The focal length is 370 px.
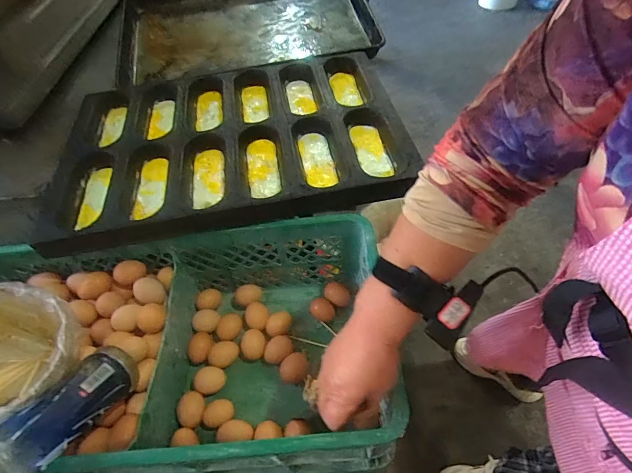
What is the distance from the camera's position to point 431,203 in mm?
332

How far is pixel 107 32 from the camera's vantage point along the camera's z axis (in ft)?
3.206

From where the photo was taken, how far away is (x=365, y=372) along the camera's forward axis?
0.364m

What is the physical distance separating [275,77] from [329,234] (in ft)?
1.173

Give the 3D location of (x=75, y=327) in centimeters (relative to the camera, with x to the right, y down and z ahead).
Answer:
(-29.6, 11.3, 45.3)

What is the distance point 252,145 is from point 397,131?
0.843ft

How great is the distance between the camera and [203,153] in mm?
667

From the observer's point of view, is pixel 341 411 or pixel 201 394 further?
pixel 201 394

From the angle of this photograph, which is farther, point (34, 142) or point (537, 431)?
point (537, 431)

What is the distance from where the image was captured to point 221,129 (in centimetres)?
66.2

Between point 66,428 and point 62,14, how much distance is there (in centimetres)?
129.6

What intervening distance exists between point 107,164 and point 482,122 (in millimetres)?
634

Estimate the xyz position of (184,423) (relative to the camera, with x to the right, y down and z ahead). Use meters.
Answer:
(-0.197, 0.280, 0.551)

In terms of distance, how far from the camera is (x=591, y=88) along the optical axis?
0.223 metres

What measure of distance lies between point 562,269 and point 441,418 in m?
0.806

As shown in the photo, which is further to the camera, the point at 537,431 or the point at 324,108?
the point at 537,431

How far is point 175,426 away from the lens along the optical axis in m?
0.558

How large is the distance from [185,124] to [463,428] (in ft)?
3.478

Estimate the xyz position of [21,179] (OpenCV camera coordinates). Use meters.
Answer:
(-0.607, -0.117, 0.760)

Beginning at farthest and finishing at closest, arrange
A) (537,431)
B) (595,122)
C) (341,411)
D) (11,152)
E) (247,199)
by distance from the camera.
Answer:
(537,431) > (11,152) > (247,199) > (341,411) > (595,122)

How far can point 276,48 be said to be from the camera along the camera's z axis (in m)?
0.909

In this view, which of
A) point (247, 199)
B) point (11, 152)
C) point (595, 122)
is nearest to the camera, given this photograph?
point (595, 122)

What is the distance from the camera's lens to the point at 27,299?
475mm
